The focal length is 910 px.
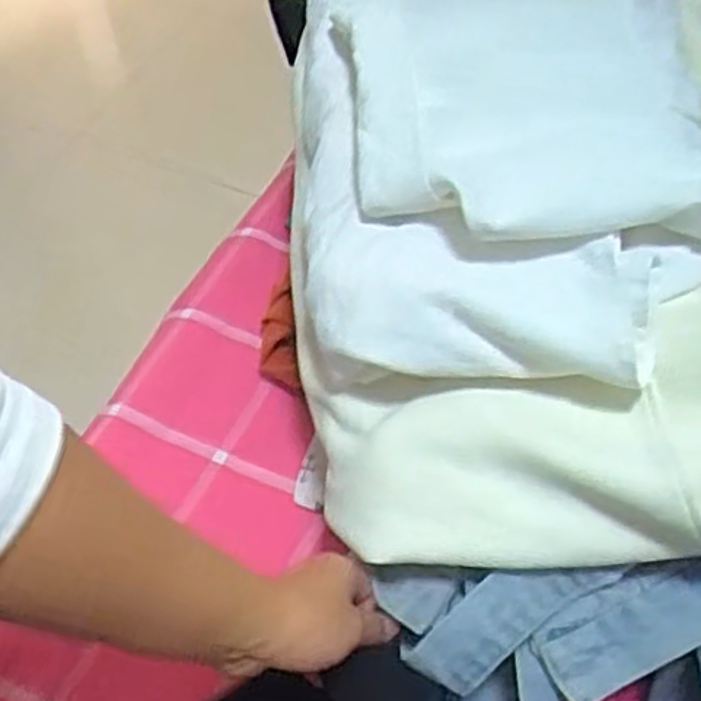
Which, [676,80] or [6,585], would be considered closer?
[6,585]

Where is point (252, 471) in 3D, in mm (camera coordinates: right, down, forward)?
(-75, 92, 692)

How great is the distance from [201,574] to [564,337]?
0.763 ft

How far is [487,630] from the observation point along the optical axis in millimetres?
511

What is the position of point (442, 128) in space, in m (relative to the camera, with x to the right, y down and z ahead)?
(0.058, -0.139, 0.580)

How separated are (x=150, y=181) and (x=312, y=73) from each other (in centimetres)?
108.6

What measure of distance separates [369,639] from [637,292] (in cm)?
24.9

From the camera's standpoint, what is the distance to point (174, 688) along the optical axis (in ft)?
1.967

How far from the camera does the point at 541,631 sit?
1.701ft

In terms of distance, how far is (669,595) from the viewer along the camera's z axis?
51.6 centimetres

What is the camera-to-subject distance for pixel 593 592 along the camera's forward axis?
51.8 centimetres

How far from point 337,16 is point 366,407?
285mm

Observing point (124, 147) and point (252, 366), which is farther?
point (124, 147)

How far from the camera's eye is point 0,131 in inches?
68.68

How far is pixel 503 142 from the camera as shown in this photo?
562 millimetres

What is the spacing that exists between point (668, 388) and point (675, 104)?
19.1 cm

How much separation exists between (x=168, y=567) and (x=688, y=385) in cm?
29.4

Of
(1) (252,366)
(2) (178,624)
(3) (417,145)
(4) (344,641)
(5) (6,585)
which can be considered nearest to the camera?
(5) (6,585)

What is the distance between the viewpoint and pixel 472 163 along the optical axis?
1.832ft

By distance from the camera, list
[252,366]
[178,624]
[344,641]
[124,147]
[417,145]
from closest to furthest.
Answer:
[178,624] → [344,641] → [417,145] → [252,366] → [124,147]

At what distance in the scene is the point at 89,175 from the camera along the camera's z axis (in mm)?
1724

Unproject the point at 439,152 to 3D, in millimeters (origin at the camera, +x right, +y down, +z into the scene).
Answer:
(55, -122, 566)
